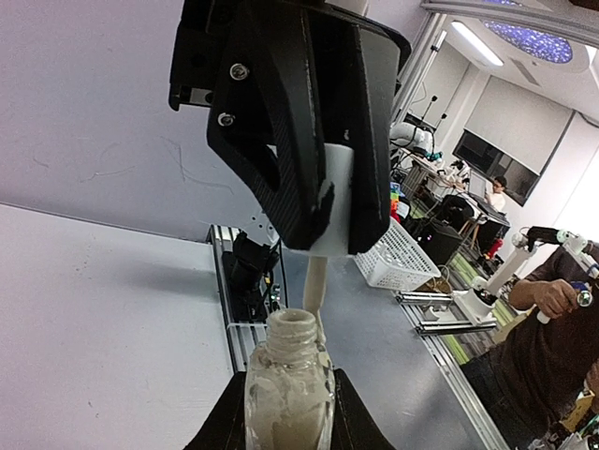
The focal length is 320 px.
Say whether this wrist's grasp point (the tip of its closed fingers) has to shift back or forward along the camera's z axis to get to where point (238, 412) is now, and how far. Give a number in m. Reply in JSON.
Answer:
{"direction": "back", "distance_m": 0.027}

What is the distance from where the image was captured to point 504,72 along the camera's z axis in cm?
383.5

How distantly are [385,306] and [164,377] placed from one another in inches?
23.66

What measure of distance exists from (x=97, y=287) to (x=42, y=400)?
0.810 ft

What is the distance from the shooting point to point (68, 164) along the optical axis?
58.2 cm

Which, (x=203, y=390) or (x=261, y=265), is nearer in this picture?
(x=203, y=390)

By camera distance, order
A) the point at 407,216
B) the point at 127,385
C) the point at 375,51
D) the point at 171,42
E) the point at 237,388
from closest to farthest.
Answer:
1. the point at 237,388
2. the point at 375,51
3. the point at 127,385
4. the point at 171,42
5. the point at 407,216

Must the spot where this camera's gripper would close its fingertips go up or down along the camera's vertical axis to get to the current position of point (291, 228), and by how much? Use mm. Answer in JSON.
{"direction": "up", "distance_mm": 50}

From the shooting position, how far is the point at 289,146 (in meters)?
0.076

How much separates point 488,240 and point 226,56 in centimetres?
451.4

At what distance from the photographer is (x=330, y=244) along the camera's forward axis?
0.081m

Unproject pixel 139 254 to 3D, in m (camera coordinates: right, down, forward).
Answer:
(-0.327, 0.076, 0.632)

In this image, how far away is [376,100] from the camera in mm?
89

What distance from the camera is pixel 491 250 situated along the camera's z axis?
146.23 inches

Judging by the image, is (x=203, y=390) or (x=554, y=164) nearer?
(x=203, y=390)

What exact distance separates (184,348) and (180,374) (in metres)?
0.054

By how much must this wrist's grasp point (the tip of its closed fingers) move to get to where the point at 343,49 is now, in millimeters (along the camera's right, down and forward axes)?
(18, -111, 7)

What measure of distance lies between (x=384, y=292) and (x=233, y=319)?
48.0 cm

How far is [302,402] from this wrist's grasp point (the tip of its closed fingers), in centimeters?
3.0

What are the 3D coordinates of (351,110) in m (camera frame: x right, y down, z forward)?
(0.018, -0.033, 0.091)

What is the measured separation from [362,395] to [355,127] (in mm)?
598

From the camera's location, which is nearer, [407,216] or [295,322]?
[295,322]

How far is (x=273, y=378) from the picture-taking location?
7.0cm

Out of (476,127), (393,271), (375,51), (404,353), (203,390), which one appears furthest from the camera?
(476,127)

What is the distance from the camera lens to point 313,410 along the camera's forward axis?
6.4 centimetres

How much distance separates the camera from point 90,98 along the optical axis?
52.8cm

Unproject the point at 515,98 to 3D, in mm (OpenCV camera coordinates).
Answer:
(3595, -1929, 4006)
